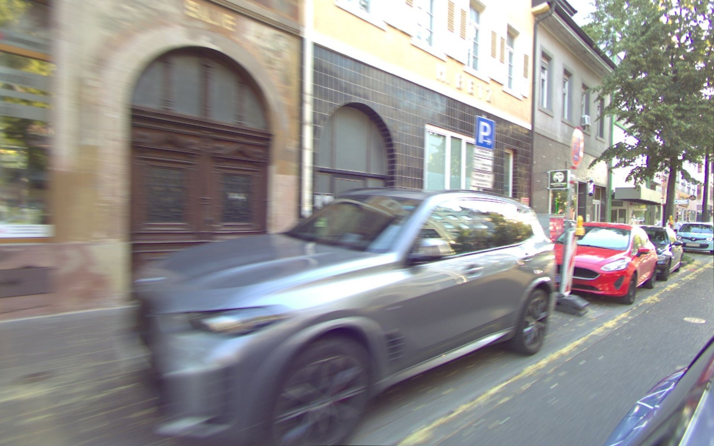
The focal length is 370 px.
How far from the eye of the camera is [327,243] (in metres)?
3.09

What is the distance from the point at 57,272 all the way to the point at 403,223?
442 cm

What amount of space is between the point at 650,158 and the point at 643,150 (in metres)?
0.69

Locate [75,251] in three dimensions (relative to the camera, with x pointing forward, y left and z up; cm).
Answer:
(471, 353, -40)

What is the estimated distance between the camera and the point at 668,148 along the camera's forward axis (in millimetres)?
14012

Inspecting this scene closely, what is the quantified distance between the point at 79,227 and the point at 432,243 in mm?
4553

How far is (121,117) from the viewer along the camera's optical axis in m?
5.01

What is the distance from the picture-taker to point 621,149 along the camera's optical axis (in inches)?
601

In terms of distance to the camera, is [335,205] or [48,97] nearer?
[335,205]

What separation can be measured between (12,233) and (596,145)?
2174cm

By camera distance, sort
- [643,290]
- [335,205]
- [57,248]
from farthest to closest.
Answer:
[643,290] > [57,248] > [335,205]

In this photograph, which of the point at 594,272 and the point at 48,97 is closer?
the point at 48,97

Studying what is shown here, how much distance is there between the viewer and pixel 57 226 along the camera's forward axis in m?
4.59

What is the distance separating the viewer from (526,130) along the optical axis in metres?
13.2

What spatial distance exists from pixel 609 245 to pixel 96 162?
900 centimetres

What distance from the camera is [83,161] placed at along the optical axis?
15.6ft

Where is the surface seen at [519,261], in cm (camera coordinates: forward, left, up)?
(382, -173, -42)

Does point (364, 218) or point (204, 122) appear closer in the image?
point (364, 218)

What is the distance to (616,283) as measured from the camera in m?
6.70

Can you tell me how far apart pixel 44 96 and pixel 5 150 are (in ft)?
2.58

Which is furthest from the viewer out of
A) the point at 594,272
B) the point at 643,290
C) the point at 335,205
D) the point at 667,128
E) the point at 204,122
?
the point at 667,128

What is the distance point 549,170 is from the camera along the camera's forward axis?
47.6 feet

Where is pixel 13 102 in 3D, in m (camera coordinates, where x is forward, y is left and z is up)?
(4.47, 4.10, 1.36)
